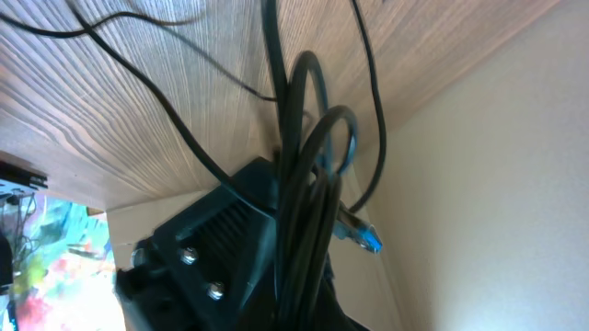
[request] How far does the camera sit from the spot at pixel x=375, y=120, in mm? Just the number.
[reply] 674
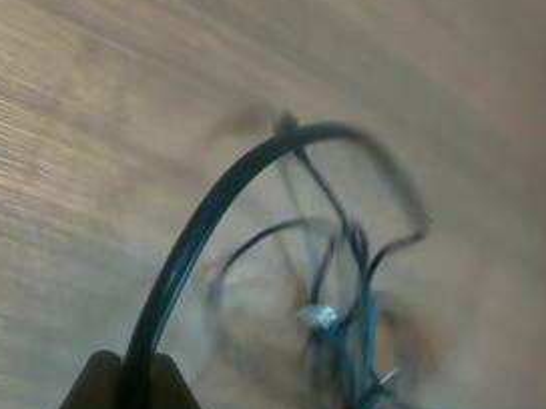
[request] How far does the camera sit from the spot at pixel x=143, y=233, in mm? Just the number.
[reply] 363
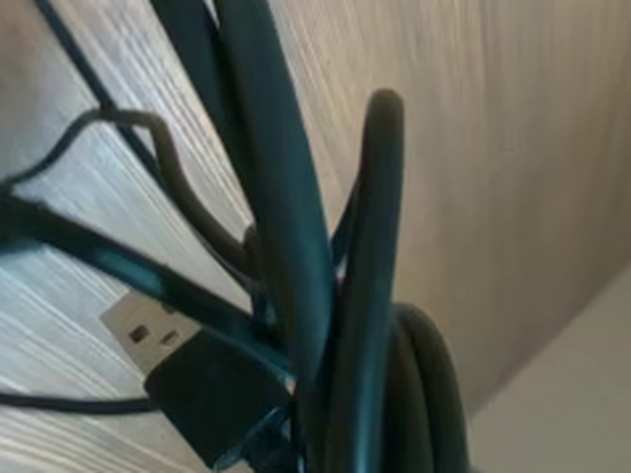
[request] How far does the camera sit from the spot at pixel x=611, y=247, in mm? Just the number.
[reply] 863
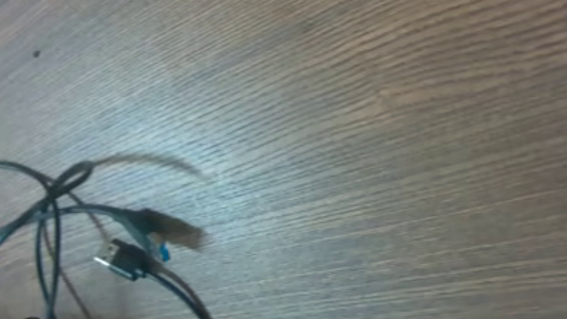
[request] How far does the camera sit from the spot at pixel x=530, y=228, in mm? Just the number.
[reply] 174
